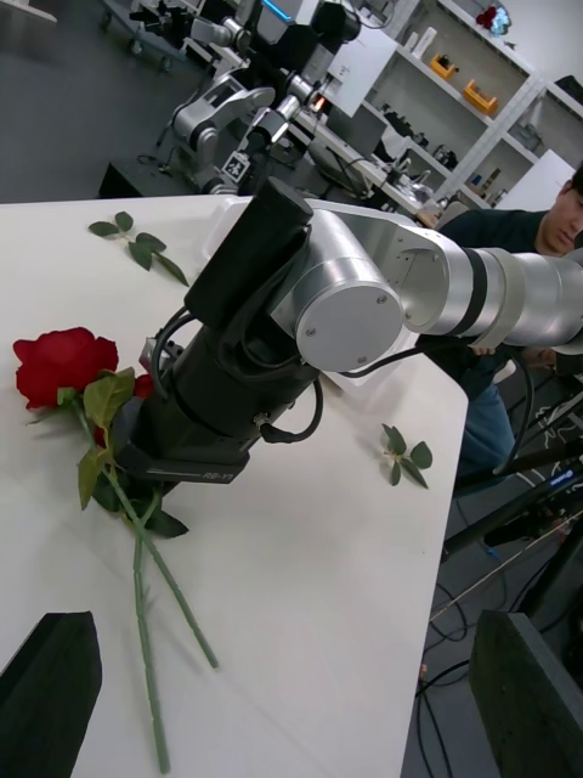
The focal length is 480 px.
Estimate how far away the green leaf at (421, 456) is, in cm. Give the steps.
Actual size ≈ 3.9 cm
Endpoints: (415, 447), (429, 467)
Size in the image = sqrt((429 - 415)^2 + (467 - 447)^2) = 24 px
Distance from the camera = focal length * actual size / size in the image = 480 * 3.9 / 24 = 78.0 cm
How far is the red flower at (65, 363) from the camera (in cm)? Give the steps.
Actual size ≈ 5.1 cm
Endpoints: (57, 330), (71, 387)
Size in the image = sqrt((71 - 57)^2 + (387 - 330)^2) = 59 px
Distance from the camera = focal length * actual size / size in the image = 480 * 5.1 / 59 = 41.5 cm
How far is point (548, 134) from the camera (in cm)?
462.7
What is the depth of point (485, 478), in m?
1.539
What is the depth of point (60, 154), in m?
2.390
